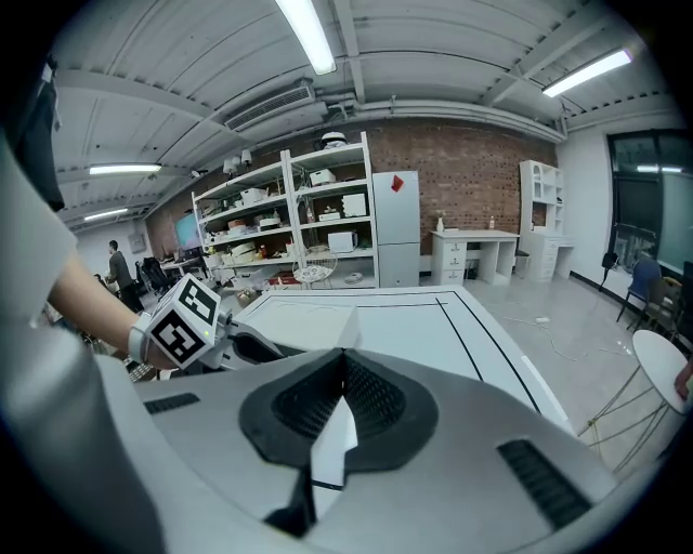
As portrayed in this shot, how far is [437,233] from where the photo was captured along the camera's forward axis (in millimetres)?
2092

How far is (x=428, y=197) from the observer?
2189 millimetres

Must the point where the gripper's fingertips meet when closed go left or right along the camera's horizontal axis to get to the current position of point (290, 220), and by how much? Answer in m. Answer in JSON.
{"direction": "left", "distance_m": 0.699}

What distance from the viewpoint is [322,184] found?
6.255 ft

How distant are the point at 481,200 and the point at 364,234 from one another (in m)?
1.973

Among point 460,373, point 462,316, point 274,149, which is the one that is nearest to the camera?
point 460,373

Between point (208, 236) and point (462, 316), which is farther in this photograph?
point (208, 236)

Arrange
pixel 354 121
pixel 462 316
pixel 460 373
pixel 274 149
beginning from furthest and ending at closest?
pixel 274 149
pixel 354 121
pixel 462 316
pixel 460 373

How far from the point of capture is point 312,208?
2.479 metres

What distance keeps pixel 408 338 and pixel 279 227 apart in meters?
2.201

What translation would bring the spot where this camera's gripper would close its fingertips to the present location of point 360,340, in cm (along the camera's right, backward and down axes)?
(4.0, -26.5, 11.1)

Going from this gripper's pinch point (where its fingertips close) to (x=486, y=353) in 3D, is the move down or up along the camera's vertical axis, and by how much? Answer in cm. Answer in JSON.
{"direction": "down", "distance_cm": 11.4}

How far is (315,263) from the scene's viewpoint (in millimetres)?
2397

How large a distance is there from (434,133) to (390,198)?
57.48 inches

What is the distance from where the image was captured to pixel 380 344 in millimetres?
348

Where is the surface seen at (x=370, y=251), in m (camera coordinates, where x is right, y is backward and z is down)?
(0.306, -1.998, -0.250)

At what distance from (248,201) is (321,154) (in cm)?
124.1

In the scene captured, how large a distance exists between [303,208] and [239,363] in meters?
2.572

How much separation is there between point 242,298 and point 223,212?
1.354 m

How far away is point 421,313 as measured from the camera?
1.409 ft

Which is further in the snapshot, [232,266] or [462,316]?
[232,266]

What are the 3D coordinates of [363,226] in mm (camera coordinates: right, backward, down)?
(260, -2425, -685)

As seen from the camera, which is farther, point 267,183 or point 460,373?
point 267,183

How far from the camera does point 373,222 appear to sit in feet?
5.982

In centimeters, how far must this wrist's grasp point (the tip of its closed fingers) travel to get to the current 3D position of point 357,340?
28.9

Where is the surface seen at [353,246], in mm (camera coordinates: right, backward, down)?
(94, -2057, -325)

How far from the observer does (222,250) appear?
103.38 inches
